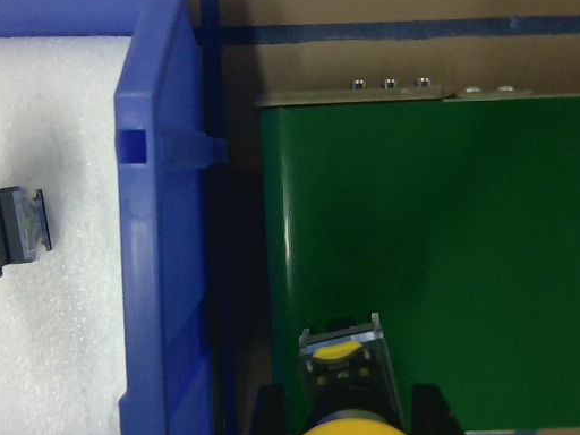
**Question:** Give me the range from the camera to the surface at (x=568, y=256). Answer in a sentence.
**Answer:** The estimated depth of the surface at (x=568, y=256) from the camera is 0.229 metres.

**Question:** What's nearer the camera in this picture, the surface at (x=214, y=195) or the surface at (x=372, y=228)? Answer in a sentence.
**Answer:** Between the surface at (x=214, y=195) and the surface at (x=372, y=228), the one closer to the camera is the surface at (x=372, y=228).

**Question:** What distance separates the surface at (x=291, y=211) from the camera? Answer in a sentence.
**Answer:** In camera coordinates, the surface at (x=291, y=211) has a depth of 0.230 metres.

